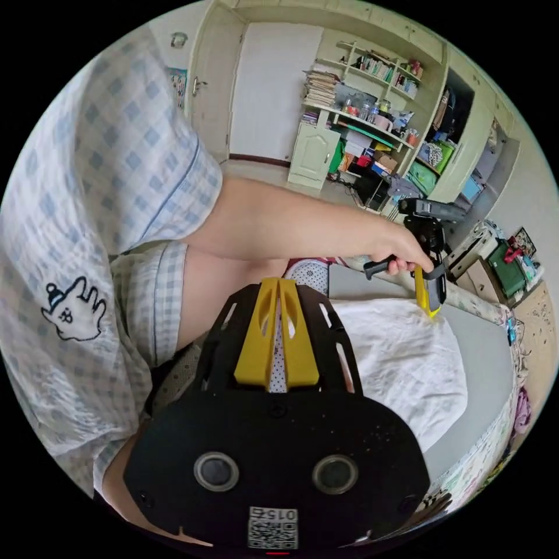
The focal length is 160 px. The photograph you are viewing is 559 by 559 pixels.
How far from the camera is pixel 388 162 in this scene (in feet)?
4.508

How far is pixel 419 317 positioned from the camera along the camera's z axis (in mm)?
247

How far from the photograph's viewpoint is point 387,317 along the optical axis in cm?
24.2

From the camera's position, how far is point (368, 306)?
24.6 cm
